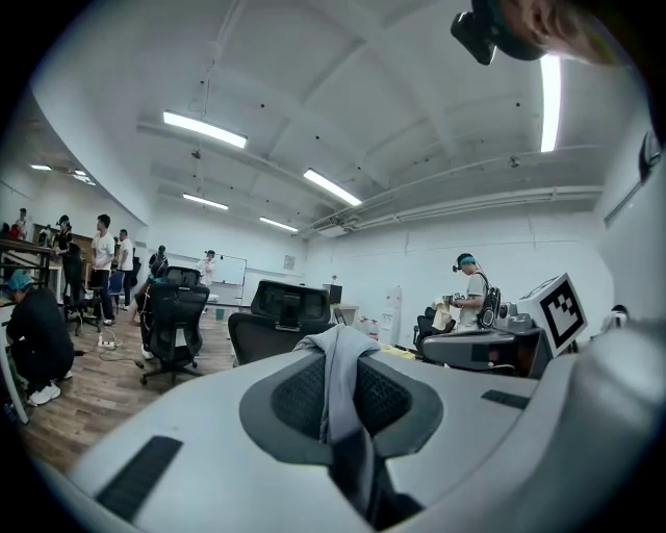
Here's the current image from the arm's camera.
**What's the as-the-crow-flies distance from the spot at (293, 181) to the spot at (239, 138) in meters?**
1.95

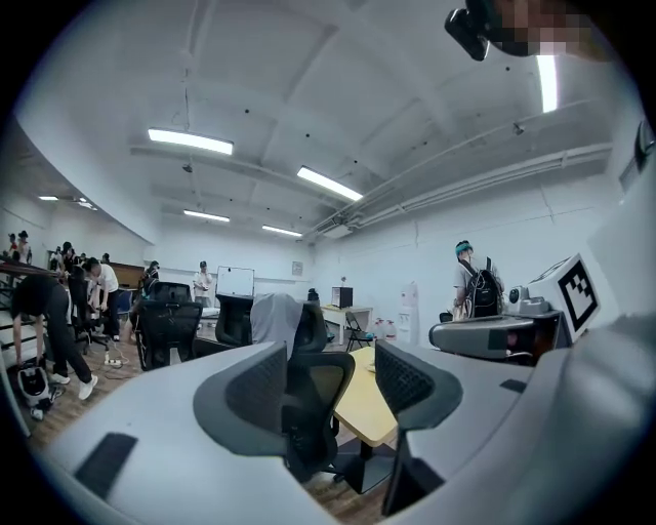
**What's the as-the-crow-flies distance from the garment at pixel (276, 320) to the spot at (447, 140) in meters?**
3.79

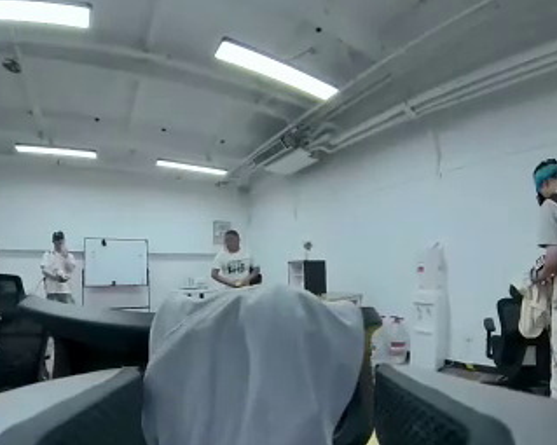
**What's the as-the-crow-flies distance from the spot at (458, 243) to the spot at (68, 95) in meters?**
5.32

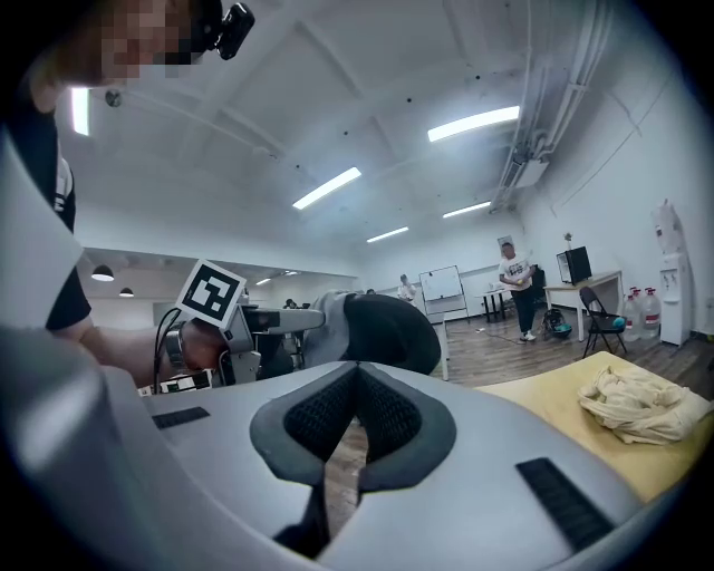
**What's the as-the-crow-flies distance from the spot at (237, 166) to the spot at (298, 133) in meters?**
1.26

